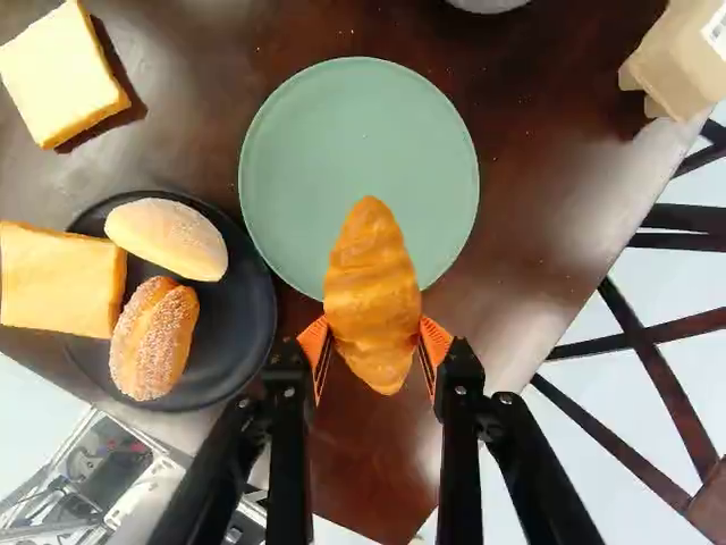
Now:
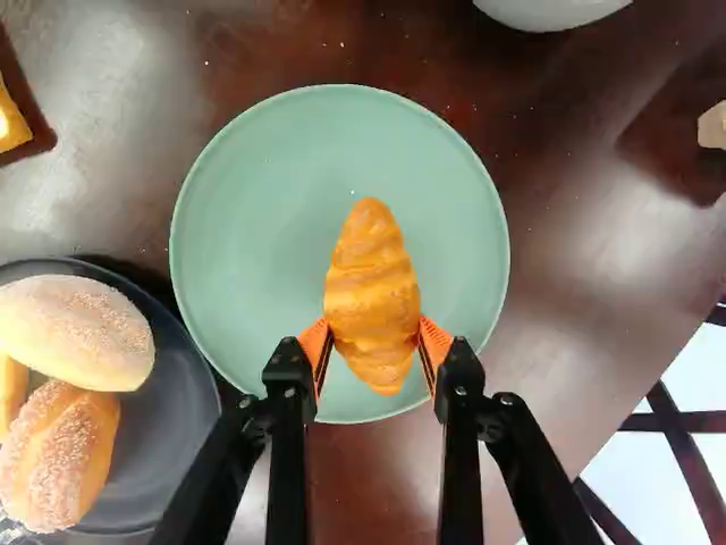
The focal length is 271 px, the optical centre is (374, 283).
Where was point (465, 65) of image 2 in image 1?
[441, 41]
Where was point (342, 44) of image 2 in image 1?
[352, 31]
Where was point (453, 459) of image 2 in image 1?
on the gripper
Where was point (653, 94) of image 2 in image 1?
[583, 55]
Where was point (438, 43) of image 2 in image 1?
[421, 27]
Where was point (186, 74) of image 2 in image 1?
[245, 56]
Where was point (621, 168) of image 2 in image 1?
[560, 113]
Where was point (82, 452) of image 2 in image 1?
[179, 323]
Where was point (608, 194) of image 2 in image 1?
[552, 131]
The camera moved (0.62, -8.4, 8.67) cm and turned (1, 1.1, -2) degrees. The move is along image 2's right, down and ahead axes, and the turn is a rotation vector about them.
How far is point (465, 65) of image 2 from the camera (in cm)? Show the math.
Same point in image 1: (441, 41)
Lens distortion: small
Corrected for the turn = (441, 41) rotated by (-1, -1.1, 2) degrees = (443, 53)
Disparity in x = 443 − 465 = -22 px
Pixels from centre = 443 − 374 = 69 px
Depth = (focal length × move right − pixels from centre × move ahead) ÷ disparity = (271 × 0.62 − 69 × 8.67) ÷ (-22) = (168.02 − 598.23) ÷ (-22) = -430.21 ÷ (-22) = 19.6 cm
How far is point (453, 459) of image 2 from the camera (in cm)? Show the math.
Same point in image 1: it moves with the camera, so can't triangulate
Depth ≈ 9.7 cm
